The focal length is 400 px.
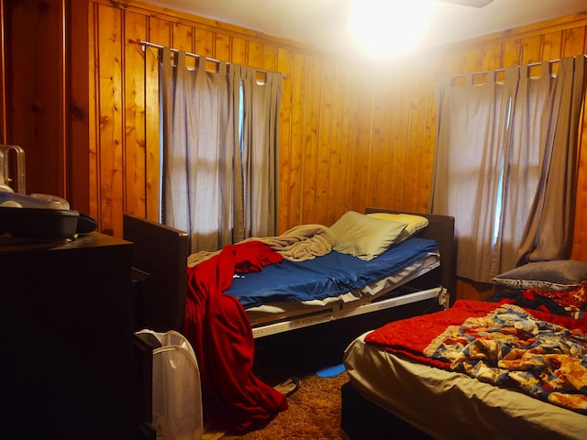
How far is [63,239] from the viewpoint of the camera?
0.90 meters

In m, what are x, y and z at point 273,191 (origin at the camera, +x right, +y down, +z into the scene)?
(-0.17, -0.25, 3.41)

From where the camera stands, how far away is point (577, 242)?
2779mm

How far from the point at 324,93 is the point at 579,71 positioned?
1.96m

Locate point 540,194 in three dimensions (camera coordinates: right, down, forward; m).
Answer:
(1.75, -0.18, 2.85)

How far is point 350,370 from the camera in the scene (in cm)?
179

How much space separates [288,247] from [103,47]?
1.85 m

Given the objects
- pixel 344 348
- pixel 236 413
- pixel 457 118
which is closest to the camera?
pixel 236 413

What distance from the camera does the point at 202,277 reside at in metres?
2.13

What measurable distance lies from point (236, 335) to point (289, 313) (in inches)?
15.0

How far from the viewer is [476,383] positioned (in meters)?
1.39

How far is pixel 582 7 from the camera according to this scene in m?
2.62

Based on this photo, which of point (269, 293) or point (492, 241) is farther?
point (492, 241)

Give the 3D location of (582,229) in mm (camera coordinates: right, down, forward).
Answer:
(1984, 66, 2754)

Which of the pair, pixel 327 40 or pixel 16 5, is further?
pixel 327 40

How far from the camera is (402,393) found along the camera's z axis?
1556 millimetres

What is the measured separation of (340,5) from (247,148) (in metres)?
1.24

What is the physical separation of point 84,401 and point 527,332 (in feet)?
5.53

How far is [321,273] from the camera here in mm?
2508

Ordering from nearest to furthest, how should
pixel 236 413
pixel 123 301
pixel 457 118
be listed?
pixel 123 301 < pixel 236 413 < pixel 457 118

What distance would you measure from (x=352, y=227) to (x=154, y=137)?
1.70 meters

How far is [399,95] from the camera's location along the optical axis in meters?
3.77

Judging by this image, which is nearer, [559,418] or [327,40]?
[559,418]
